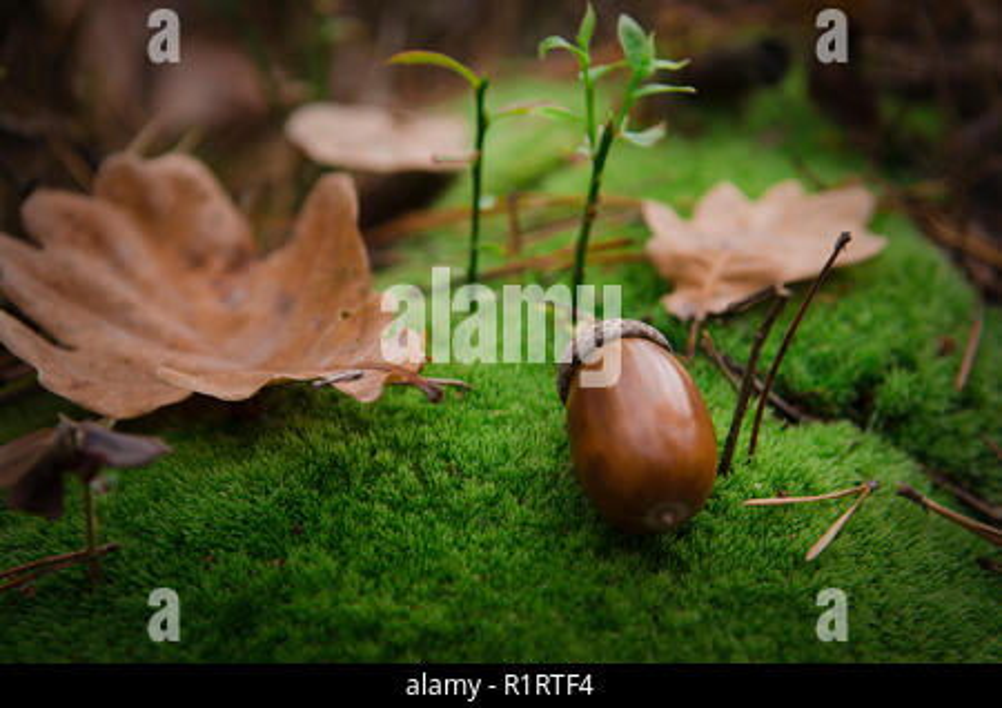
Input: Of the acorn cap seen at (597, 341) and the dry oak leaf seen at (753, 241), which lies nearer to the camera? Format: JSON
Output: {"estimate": "acorn cap"}
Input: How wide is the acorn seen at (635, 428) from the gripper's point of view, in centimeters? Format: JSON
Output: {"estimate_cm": 1.8}
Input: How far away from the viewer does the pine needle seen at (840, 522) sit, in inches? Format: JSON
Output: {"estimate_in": 4.8}
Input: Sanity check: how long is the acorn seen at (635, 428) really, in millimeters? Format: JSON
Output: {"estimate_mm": 28}
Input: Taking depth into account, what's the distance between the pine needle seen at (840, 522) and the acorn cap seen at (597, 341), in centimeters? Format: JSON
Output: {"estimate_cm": 4.1}
